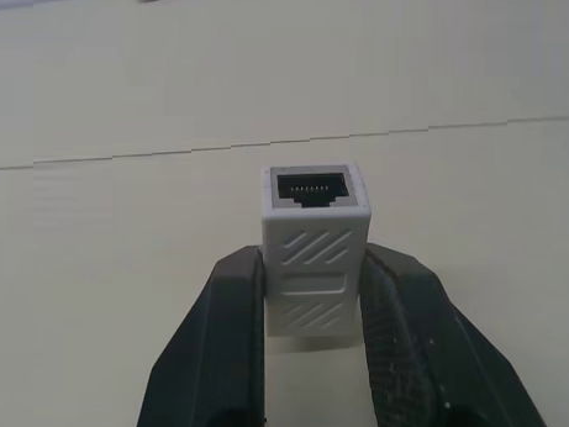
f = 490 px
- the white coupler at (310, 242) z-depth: 4 inches
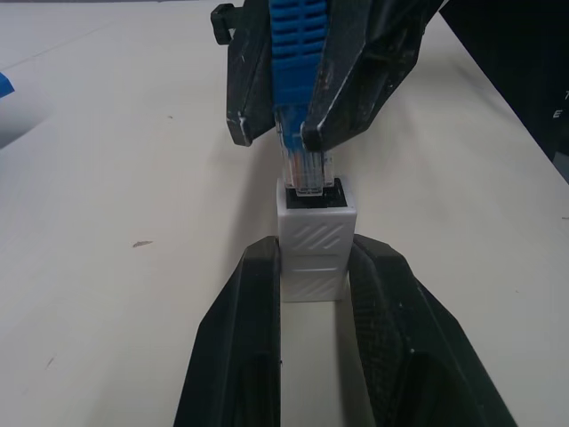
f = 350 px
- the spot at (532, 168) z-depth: 6 inches
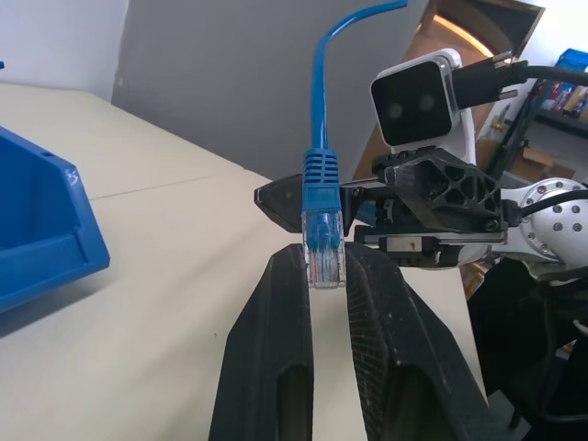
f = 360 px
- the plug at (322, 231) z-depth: 4 inches
